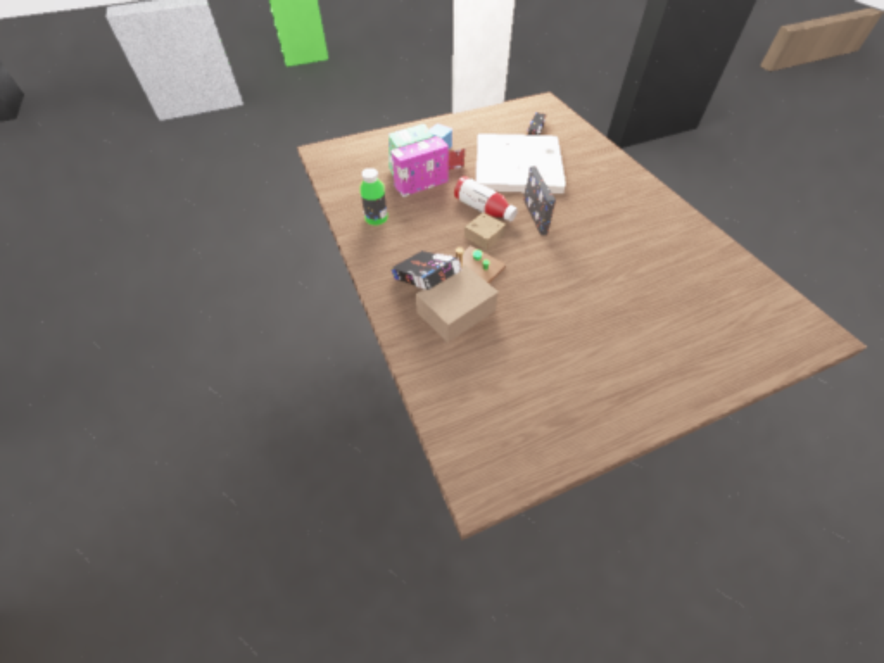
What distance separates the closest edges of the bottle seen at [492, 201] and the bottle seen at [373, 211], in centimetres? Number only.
15.9
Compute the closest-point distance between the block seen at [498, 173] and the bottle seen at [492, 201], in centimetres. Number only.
2.1
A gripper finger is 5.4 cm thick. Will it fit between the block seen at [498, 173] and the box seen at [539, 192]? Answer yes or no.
No.
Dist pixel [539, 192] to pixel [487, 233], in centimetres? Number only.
14.2
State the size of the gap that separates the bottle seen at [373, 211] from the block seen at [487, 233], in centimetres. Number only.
18.3
